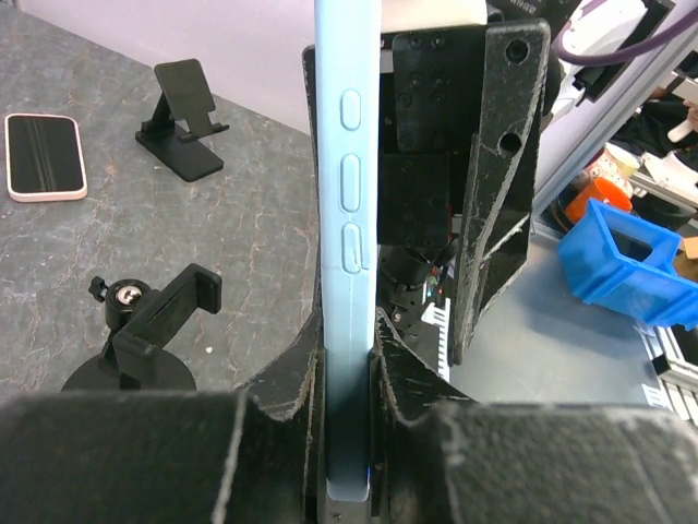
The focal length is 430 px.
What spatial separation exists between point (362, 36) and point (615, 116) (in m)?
0.767

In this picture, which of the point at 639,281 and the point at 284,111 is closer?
the point at 639,281

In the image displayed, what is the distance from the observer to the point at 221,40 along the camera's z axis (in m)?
0.721

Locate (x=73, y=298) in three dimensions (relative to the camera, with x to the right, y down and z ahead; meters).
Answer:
(-0.285, 0.036, 0.428)

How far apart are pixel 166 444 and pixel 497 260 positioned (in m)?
0.181

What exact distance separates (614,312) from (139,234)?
77.5cm

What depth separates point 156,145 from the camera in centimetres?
60.0

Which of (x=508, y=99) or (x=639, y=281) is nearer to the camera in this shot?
(x=508, y=99)

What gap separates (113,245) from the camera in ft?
1.590

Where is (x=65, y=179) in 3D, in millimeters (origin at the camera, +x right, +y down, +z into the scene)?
(-344, -100, 503)

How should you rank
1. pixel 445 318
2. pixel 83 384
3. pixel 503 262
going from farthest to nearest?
pixel 445 318 → pixel 83 384 → pixel 503 262

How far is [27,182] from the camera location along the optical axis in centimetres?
48.1

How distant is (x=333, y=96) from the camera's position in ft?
0.263

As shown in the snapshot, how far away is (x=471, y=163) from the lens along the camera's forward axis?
16.3 cm

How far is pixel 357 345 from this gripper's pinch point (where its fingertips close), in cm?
4.9

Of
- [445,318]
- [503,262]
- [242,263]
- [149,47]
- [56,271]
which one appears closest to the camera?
[503,262]

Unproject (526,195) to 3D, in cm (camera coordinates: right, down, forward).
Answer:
(7.4, -2.9, 18.4)

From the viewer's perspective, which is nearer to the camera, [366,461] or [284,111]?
[366,461]

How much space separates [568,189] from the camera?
0.866 meters

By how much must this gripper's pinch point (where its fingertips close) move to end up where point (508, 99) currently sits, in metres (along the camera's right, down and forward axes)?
(0.057, -0.078, 0.005)

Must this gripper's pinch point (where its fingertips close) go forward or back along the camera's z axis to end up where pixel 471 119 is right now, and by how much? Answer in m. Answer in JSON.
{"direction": "forward", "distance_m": 0.027}

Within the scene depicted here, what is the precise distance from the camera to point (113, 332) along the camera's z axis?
268 mm

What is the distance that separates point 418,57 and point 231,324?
376 millimetres

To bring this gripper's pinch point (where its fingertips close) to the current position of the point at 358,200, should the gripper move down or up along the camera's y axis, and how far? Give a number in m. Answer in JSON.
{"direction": "up", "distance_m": 0.031}

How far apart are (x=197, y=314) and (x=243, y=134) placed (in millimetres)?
357

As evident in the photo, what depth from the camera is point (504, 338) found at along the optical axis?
61.4 cm

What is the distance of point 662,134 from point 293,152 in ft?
3.981
